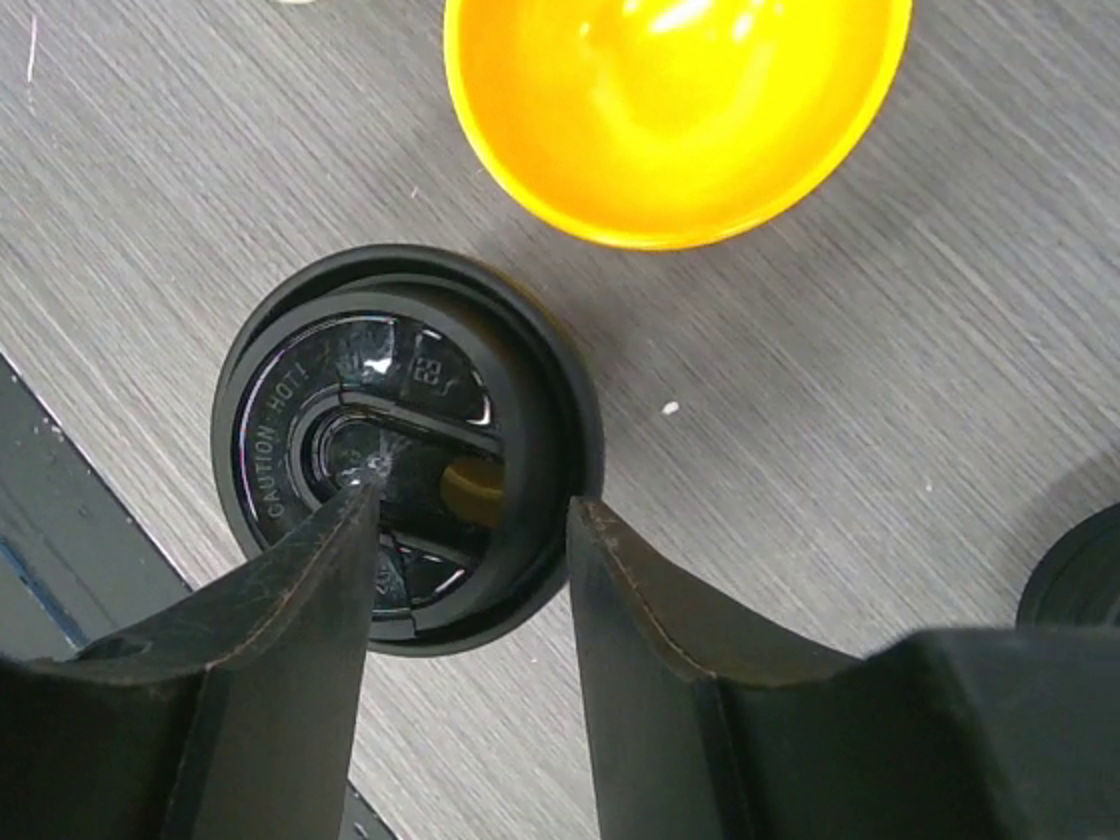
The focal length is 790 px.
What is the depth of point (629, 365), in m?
0.260
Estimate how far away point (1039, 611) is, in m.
0.227
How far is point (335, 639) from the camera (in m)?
0.102
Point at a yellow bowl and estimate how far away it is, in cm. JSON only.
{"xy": [655, 91], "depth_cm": 22.7}
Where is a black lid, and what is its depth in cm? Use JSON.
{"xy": [397, 369], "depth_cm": 15.4}
